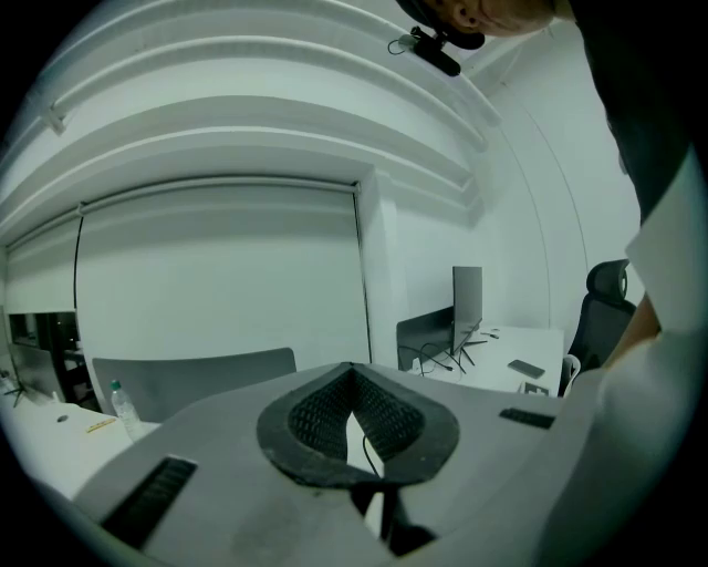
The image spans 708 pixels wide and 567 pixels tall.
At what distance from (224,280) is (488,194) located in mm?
1877

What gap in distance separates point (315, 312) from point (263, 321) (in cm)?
24.6

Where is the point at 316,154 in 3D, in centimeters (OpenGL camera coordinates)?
(-16.1, 57.7, -63.7)

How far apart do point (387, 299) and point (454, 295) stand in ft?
0.979

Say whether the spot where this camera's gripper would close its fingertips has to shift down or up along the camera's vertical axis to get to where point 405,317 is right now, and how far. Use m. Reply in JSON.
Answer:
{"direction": "down", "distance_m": 0.114}

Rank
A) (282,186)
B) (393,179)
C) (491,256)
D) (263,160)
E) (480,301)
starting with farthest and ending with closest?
(491,256), (480,301), (393,179), (282,186), (263,160)

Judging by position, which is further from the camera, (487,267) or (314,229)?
(487,267)

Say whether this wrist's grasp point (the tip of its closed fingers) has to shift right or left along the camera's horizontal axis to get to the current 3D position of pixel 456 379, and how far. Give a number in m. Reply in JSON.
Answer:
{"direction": "right", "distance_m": 0.421}

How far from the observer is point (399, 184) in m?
0.862

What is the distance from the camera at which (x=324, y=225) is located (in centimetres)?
84.3

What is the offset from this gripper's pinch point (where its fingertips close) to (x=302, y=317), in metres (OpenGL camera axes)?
(-0.246, -0.114, -0.656)

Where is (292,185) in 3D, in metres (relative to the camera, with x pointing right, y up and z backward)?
(-0.311, 0.503, -0.768)

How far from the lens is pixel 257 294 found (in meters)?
0.682

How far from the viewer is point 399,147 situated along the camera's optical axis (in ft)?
2.767

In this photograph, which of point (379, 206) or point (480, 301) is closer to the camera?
point (379, 206)

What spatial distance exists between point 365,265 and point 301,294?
0.377 metres

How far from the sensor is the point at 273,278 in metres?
0.719

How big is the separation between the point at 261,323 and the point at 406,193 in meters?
1.027

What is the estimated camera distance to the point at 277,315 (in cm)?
71.5

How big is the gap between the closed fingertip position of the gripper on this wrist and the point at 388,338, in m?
0.726

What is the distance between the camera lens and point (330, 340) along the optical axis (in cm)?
82.1

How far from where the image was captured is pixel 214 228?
1.981ft

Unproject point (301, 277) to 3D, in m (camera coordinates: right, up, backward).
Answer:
(-0.245, 0.023, -0.777)

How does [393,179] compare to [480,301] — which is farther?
[480,301]

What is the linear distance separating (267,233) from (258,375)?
0.599 metres

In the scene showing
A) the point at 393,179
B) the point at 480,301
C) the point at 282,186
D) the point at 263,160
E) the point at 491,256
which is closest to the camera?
the point at 263,160

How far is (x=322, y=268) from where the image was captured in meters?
0.825
